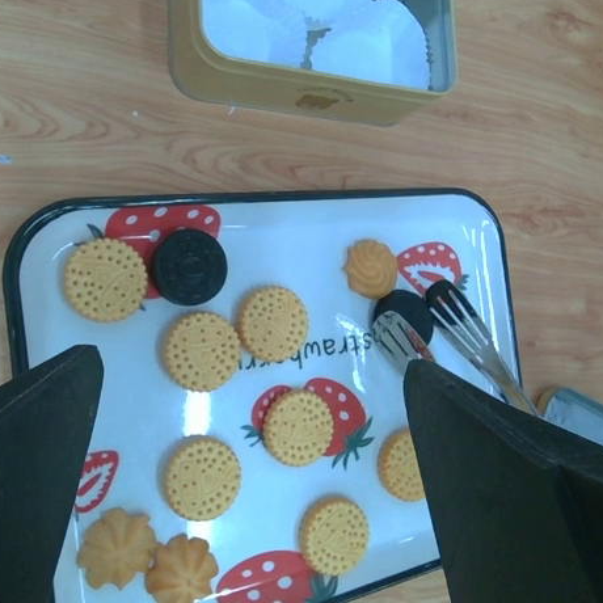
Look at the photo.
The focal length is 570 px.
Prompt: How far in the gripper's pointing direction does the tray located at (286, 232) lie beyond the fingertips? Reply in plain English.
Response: Around 192 mm to go.

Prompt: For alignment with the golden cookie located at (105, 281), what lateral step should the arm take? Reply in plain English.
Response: Estimate: 85 mm to the left.

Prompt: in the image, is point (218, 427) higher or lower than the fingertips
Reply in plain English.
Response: In the image, point (218, 427) appears lower than the fingertips.

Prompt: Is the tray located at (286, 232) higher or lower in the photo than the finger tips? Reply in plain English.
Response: The tray located at (286, 232) is higher in the photo.

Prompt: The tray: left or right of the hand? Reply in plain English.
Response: Right, judging by the image.

